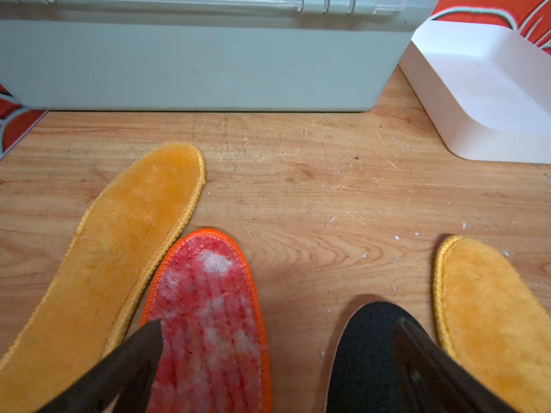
Estimate how far from the lens the spot at (14, 32) is.

Around 174 mm.

Need the closer of the spot at (398, 271) and the spot at (461, 56) to the camera.

The spot at (398, 271).

In three-dimensional space, how far apart are the spot at (281, 282) and the spot at (123, 250)?

Around 112 mm.

What is the direct line distance between the spot at (321, 349) and the spot at (398, 271)?

Around 78 mm.

How far from the camera would you say the spot at (321, 349) is?

Around 143 mm.

What's the depth of the spot at (281, 282) in this frame?

Around 164 mm.

